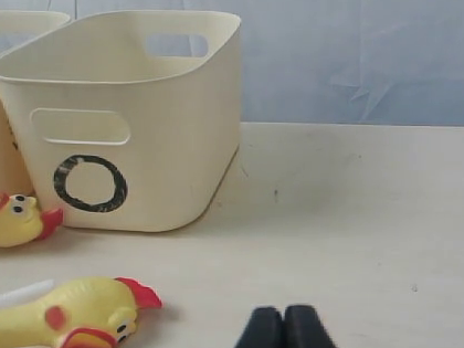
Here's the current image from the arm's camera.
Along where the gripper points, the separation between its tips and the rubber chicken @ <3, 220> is thirty-two centimetres.
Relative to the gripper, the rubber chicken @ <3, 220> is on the left.
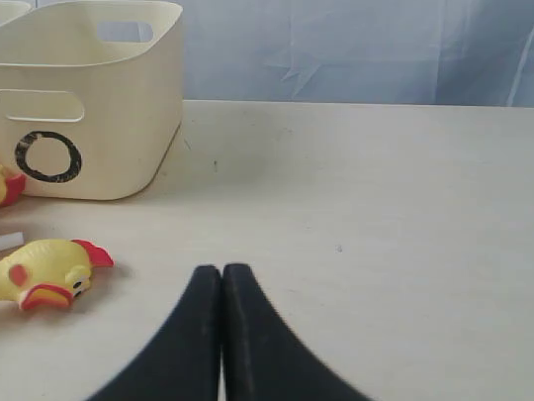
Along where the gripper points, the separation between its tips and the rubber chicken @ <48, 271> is twenty centimetres.
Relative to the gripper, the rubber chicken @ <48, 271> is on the left.
